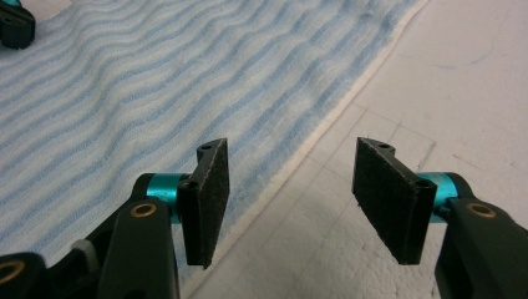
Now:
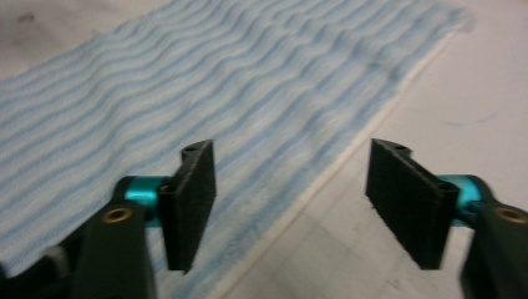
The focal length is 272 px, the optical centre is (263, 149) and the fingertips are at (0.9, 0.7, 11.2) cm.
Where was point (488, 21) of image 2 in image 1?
out of view
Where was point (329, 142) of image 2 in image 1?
[329, 88]
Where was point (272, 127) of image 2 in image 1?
[270, 79]
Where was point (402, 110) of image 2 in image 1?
[397, 56]
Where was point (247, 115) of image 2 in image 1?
[243, 69]
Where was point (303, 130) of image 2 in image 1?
[301, 79]
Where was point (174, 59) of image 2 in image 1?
[162, 22]
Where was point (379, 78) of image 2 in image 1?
[373, 27]
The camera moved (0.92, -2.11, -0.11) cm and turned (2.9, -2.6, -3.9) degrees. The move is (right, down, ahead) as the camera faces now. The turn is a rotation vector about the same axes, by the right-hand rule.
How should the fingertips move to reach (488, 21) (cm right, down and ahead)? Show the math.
Match in image 1: out of view, so can't triangulate
Depth ≈ 24.2 cm
Right of the camera ≈ 20.2 cm
Down from the camera ≈ -11.5 cm
From the fingertips = (right, down, depth) - fingertips = (20.2, -11.5, 24.2) - (0.9, 0.7, 11.2) = (19.3, -12.2, 13.0) cm
Is that point where the fingertips would close? no
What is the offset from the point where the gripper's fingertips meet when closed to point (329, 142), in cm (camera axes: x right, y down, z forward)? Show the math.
Match in image 1: (329, 88)
Lens distortion: small
Corrected for the turn = (329, 88) rotated by (-2.9, 2.6, 3.9) degrees = (345, 107)
Disparity in y = 107 - 142 = -35 px
Pixels from centre = 107 - 149 = -42 px
Depth = (focal length × move down - pixels from centre × move ahead) / disparity = (272 × (-2.11) - (-42) × (-0.11)) / (-35) = (-573.92 - 4.62) / (-35) = -578.54 / (-35) = 16.5 cm
Right of the camera = (x - centre x) × depth / focal length = (329 - 263) × 16.5 / 272 = 4.0 cm
Down from the camera = (y - centre y) × depth / focal length = (142 - 149) × 16.5 / 272 = -0.4 cm
From the fingertips = (right, down, depth) - fingertips = (4.0, -0.4, 16.5) - (0.9, 0.7, 11.2) = (3.1, -1.1, 5.3) cm
Is that point where the fingertips would close? no
